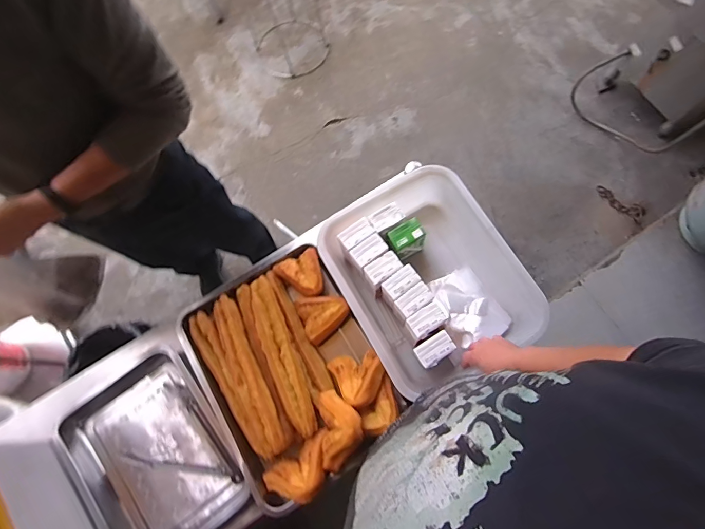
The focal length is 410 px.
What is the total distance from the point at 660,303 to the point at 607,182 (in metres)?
0.57

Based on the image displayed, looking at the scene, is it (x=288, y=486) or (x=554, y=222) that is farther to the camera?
(x=554, y=222)

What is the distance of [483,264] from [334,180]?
46.11 inches

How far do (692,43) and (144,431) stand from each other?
1965 mm

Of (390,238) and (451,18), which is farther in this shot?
(451,18)

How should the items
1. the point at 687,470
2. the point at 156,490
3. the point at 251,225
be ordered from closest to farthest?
the point at 687,470 < the point at 156,490 < the point at 251,225

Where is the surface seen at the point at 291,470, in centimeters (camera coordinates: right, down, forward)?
(-10.4, 36.3, 73.5)

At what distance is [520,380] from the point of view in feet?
0.98

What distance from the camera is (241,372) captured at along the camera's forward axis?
0.79 meters

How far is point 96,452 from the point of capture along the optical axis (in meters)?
0.84

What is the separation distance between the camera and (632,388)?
24.7cm

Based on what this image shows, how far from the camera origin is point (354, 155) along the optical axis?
6.141ft

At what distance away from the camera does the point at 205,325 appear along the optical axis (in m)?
0.86

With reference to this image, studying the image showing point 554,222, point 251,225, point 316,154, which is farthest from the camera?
point 316,154

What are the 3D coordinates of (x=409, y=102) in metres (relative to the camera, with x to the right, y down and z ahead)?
(0.269, -0.748, 1.869)

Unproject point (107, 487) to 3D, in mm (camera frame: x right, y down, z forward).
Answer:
(-451, 416, 814)

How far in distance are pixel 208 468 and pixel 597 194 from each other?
5.504ft

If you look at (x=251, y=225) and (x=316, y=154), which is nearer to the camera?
(x=251, y=225)

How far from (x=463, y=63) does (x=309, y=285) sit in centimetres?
155.1

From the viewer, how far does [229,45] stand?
2.17 meters

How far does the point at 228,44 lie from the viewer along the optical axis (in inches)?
85.25

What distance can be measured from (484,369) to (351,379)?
24.7 cm

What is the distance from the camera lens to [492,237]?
76.9cm
